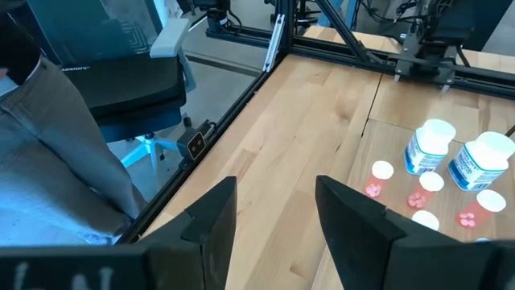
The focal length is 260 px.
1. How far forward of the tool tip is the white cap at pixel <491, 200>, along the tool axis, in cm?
The axial distance from the jaws to the white cap at pixel <491, 200> is 17.1 cm.
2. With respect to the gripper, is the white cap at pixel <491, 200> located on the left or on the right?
To reach the white cap at pixel <491, 200>, the hand has to go right.
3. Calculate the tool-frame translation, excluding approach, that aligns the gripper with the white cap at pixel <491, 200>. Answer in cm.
The alignment correction needed for the white cap at pixel <491, 200> in the gripper frame is 27.3 cm right and 11.7 cm down.
